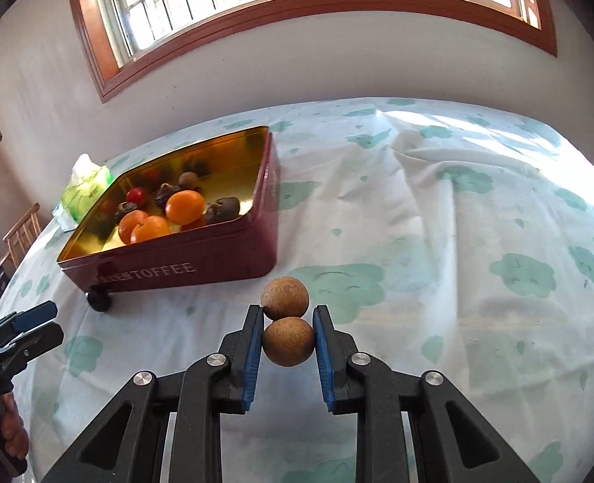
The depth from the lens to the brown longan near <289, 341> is 98 mm.
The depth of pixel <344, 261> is 166 mm.
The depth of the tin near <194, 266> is 161 mm.
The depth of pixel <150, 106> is 640 mm.
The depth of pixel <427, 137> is 282 mm.
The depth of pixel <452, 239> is 138 mm.
